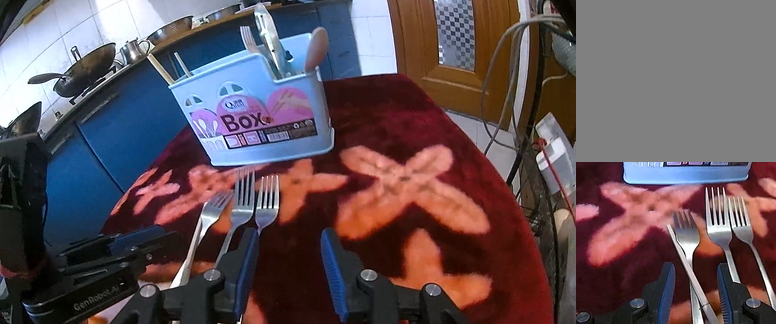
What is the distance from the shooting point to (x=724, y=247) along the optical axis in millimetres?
178

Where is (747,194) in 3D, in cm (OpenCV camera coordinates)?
(10.0, -6.7, 24.0)

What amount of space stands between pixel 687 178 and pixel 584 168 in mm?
168

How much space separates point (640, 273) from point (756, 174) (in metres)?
0.245

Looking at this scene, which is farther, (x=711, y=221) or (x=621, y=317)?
(x=711, y=221)

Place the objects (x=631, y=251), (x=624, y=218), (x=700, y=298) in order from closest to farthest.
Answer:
(x=700, y=298) < (x=631, y=251) < (x=624, y=218)

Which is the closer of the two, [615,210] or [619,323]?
[619,323]

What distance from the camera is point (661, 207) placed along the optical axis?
0.210 meters

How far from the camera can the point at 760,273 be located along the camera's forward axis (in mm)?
164

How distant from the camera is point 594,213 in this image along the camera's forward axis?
0.649ft

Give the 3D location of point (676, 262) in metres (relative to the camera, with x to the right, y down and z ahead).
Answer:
(0.001, 0.018, 0.168)

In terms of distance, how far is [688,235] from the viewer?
0.182m

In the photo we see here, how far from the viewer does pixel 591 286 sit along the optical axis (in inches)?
5.82

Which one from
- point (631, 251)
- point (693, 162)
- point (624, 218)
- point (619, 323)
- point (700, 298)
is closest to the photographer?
point (619, 323)

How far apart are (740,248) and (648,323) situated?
0.134 m

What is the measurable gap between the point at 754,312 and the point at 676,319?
0.080 metres

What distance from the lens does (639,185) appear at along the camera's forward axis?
232mm

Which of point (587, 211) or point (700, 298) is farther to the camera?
point (587, 211)

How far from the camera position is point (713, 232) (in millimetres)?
188

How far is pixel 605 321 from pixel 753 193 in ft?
0.807

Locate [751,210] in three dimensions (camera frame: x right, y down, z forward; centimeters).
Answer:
(9.4, -4.0, 21.6)

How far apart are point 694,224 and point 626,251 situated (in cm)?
7.5

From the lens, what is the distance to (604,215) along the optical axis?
19.6 centimetres
